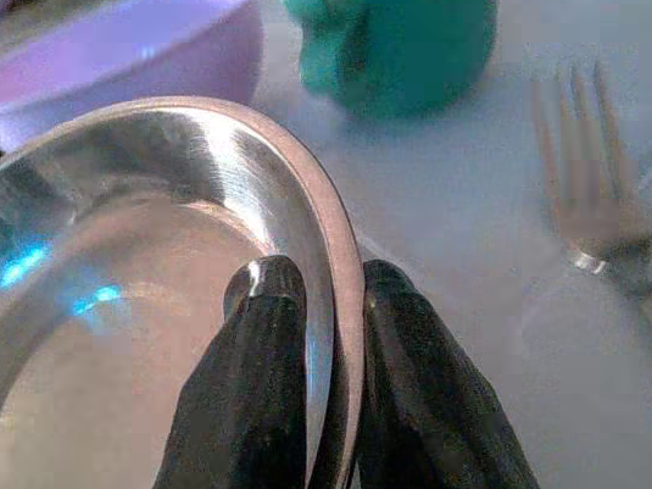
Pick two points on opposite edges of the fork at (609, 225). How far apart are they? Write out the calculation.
True span ≈ 2.2 cm
Endpoints: (564, 240), (646, 213)
Span in pixels = sqrt((646 - 564)^2 + (240 - 213)^2) = 86 px
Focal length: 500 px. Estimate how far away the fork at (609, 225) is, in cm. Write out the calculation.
Distance from the camera = focal length * true span / span in pixels = 500 * 2.2 / 86 = 12.8 cm
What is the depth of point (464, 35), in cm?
16.8
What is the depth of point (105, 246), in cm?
17.3
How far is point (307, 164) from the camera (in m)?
0.110
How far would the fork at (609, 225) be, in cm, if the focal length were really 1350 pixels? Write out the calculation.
Distance from the camera = focal length * true span / span in pixels = 1350 * 2.2 / 86 = 34.5 cm
